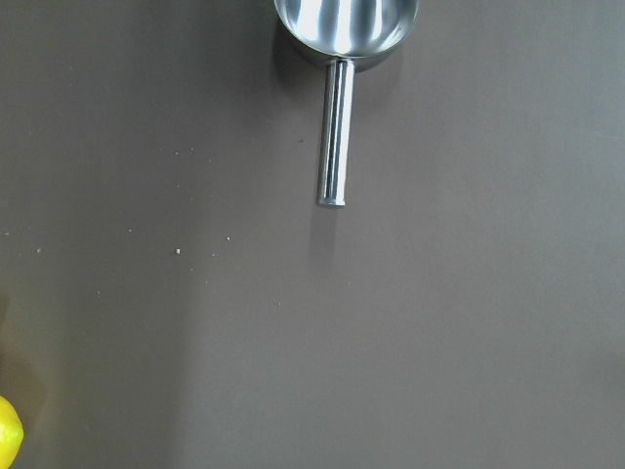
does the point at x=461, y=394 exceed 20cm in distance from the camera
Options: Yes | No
Yes
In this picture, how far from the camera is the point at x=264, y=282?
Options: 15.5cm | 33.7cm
33.7cm
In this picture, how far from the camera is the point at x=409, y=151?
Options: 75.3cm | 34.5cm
34.5cm
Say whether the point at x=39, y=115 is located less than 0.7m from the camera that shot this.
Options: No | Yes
Yes
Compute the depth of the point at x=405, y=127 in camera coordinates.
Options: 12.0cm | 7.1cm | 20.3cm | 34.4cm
34.4cm
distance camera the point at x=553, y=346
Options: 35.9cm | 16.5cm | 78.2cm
35.9cm
